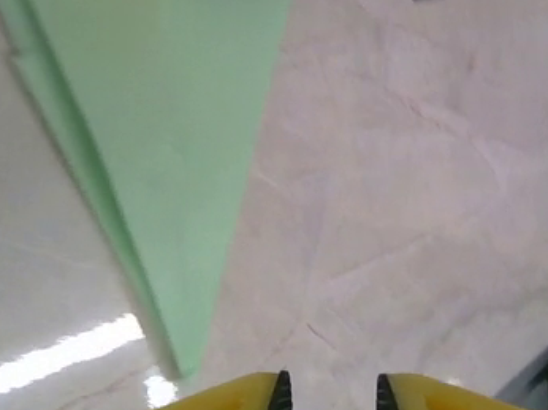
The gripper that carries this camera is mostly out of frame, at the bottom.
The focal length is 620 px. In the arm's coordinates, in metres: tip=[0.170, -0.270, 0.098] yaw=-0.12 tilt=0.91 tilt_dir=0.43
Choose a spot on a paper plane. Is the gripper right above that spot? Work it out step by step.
Paper plane: at (148, 89)
Spot straight below the gripper: (75, 310)
Offset right in the image ~ 0.020 m
Offset up in the image ~ 0.055 m
Image right, in the arm's axes = (cos(yaw), sin(yaw)) = (cos(-0.12), sin(-0.12)) = (0.993, -0.120)
Image up, in the arm's axes = (-sin(yaw), cos(yaw)) = (0.120, 0.993)
Move = offset right * image right + offset up * image up = 0.020 * (0.993, -0.120) + 0.055 * (0.120, 0.993) = (0.026, 0.052) m
Goal = tip + move = (0.170, -0.270) + (0.026, 0.052) = (0.196, -0.218) m
Length of the move = sqrt(0.026**2 + 0.052**2) = 0.058 m
Lined up (within 0.02 m)? 0.058 >= 0.02, so no
